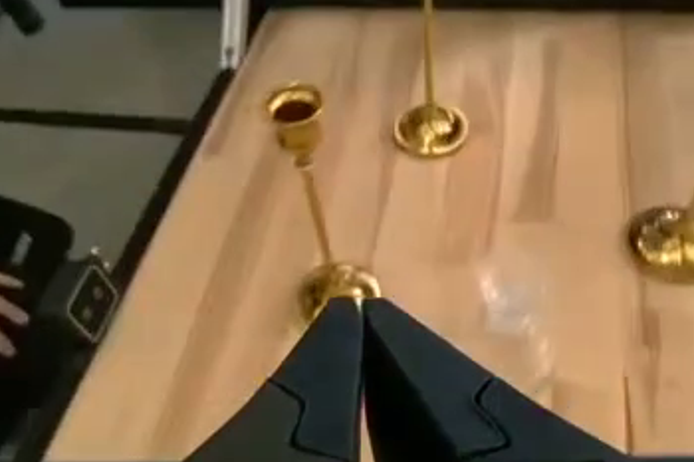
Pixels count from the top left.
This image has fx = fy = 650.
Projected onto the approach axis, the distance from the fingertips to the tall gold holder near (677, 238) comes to 317 mm.
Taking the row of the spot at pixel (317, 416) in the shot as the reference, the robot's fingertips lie above it.
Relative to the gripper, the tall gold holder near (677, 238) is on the right.
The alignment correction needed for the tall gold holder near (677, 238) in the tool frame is 243 mm to the right and 111 mm down.
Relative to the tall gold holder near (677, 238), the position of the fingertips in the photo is lower.
